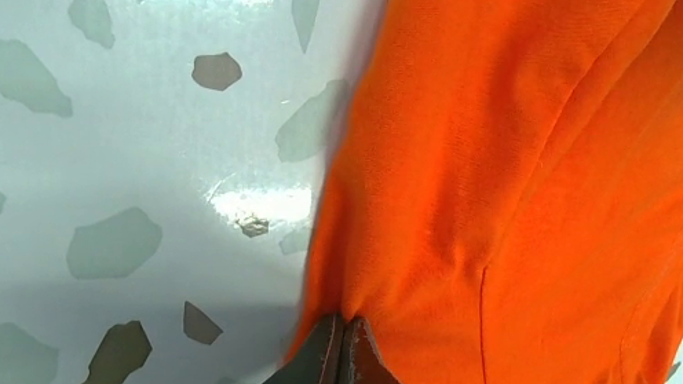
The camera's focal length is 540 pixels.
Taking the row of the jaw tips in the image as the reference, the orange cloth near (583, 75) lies above it.
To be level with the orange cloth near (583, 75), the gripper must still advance 5 cm.
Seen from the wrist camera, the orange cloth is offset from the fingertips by 7 cm to the right.
